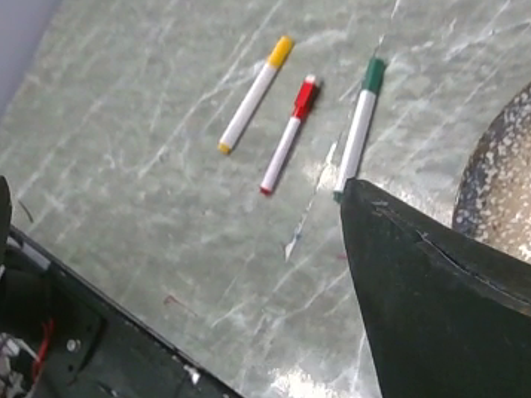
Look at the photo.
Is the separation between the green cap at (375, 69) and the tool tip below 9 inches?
No
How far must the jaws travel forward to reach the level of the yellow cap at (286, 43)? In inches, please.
12.8
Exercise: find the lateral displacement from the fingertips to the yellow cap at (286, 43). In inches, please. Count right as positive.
3.6
